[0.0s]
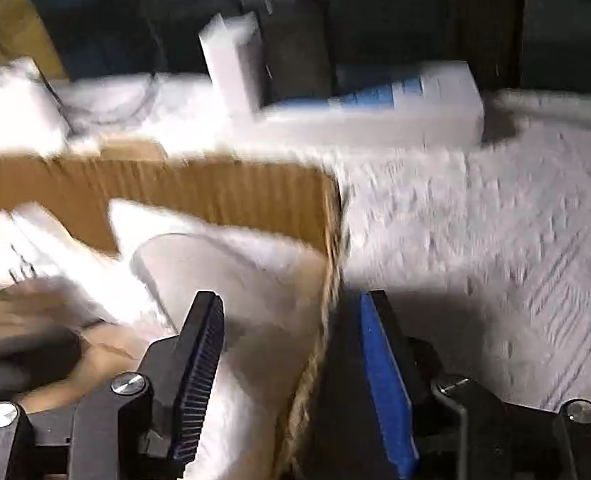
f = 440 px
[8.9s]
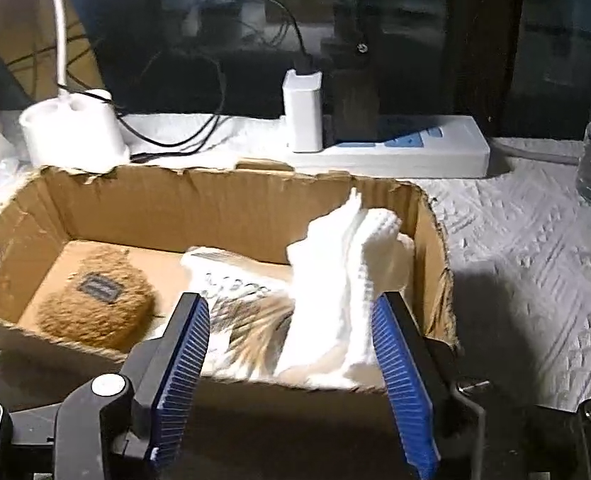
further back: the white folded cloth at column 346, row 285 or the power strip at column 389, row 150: the power strip
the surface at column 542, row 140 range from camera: 385 millimeters
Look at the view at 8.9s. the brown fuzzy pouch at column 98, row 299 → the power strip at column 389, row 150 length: 248 millimeters
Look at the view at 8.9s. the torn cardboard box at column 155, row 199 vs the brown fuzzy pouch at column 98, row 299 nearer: the brown fuzzy pouch
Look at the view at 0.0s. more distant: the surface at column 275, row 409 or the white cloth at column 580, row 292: the white cloth at column 580, row 292
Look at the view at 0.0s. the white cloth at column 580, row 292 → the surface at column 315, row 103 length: 194 millimeters
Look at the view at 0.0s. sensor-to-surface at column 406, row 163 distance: 260 millimeters
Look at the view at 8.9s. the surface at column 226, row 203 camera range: 266 millimeters
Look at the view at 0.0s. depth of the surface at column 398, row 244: 217 millimeters
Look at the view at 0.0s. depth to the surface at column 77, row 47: 391 millimeters
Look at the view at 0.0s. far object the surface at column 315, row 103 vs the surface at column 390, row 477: the surface at column 315, row 103
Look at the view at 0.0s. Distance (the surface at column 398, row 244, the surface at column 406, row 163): 67 millimeters
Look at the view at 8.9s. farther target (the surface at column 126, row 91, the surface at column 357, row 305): the surface at column 126, row 91
